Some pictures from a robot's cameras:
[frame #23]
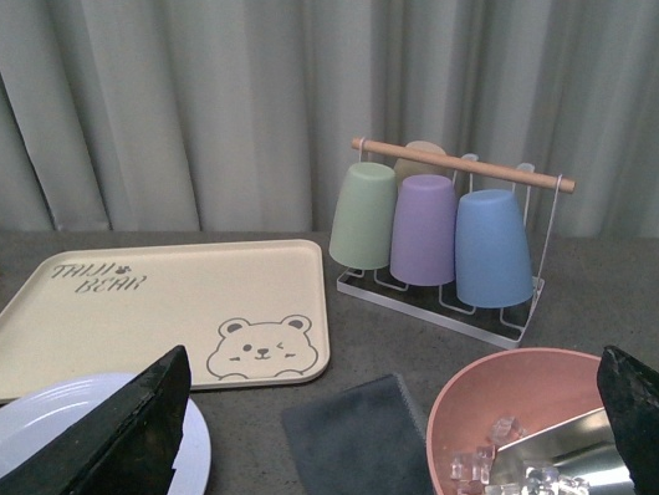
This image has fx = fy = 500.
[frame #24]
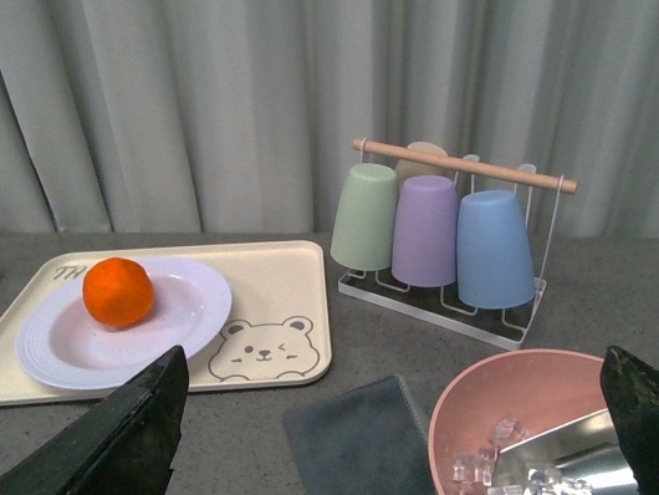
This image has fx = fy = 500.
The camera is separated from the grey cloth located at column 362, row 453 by 16.4 inches.
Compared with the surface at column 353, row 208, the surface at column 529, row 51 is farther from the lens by 3.2 inches.
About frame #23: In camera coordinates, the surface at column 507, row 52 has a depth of 25.5 inches.
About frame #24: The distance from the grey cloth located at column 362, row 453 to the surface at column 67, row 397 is 11.5 inches.
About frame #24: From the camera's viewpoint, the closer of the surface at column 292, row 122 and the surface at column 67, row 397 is the surface at column 67, row 397.
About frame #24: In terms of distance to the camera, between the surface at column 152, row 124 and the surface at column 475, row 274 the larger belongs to the surface at column 152, row 124.
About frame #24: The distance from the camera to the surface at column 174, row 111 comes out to 27.0 inches.
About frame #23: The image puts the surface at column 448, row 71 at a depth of 25.7 inches.
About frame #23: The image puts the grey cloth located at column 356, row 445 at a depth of 16.7 inches.
